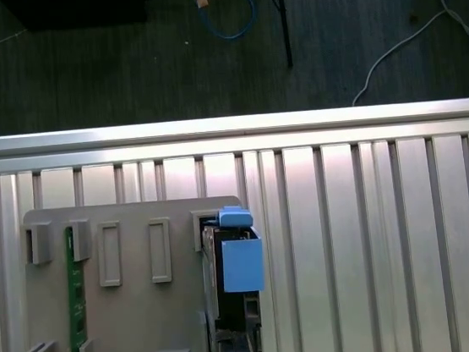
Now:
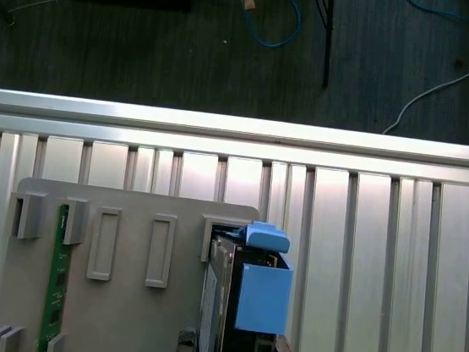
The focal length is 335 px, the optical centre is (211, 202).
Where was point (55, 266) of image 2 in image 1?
[71, 281]
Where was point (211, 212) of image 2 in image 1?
[197, 207]
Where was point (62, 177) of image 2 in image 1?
[61, 203]
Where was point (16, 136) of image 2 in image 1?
[12, 176]
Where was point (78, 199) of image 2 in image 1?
[78, 220]
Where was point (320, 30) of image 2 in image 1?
[275, 13]
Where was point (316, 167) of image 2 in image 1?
[282, 148]
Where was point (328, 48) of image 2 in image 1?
[285, 29]
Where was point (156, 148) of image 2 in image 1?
[138, 161]
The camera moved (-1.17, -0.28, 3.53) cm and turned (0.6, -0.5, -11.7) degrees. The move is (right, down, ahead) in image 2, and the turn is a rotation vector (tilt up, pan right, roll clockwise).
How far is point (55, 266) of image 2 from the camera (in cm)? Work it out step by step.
In image 1: (71, 281)
Lens distortion: small
Corrected for the turn = (71, 281) rotated by (-0.6, 0.5, 11.7) degrees = (61, 255)
Shift in y = 255 - 266 = -11 px
Pixels from centre = 255 - 202 = 53 px
Depth = (focal length * move down - pixels from centre * move ahead) / shift = (335 * (-0.28) - 53 * 3.53) / (-11) = (-93.8 - 187.09) / (-11) = -280.89 / (-11) = 25.5 cm
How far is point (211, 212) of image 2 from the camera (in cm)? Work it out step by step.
In image 1: (197, 207)
Lens distortion: small
Corrected for the turn = (197, 207) rotated by (-0.6, 0.5, 11.7) degrees = (199, 208)
Shift in x = 199 - 211 = -12 px
Pixels from centre = 199 - 211 = -12 px
Depth = (focal length * move right - pixels from centre * move ahead) / shift = (335 * (-1.17) - (-12) * 3.53) / (-12) = (-391.95 - (-42.36)) / (-12) = -349.59 / (-12) = 29.1 cm
